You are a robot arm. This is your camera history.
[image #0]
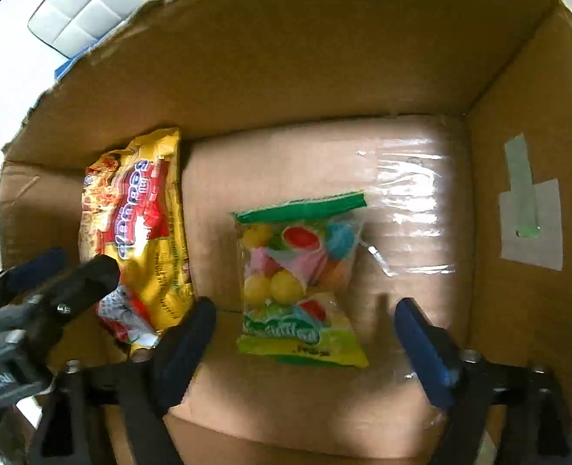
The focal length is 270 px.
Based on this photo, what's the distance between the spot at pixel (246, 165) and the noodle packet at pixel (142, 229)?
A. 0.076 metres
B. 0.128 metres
A
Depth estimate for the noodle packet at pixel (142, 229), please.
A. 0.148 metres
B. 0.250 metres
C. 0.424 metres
A
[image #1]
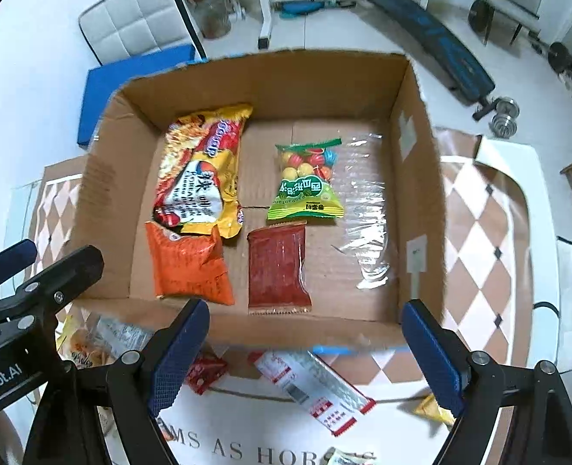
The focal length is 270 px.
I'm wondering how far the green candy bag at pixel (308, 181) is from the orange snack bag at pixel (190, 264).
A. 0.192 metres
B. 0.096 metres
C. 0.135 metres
C
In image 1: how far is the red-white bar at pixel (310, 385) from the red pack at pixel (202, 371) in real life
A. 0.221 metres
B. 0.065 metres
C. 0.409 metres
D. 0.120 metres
D
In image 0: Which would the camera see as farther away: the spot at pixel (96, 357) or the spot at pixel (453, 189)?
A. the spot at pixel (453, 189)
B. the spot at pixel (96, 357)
B
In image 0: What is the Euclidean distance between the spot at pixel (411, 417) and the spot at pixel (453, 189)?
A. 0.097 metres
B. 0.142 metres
B
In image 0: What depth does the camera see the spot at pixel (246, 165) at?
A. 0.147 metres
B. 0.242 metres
A
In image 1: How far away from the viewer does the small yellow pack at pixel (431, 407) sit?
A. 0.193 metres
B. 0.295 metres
A
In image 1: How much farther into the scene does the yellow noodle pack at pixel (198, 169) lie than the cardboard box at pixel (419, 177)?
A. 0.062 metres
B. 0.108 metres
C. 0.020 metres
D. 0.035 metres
A
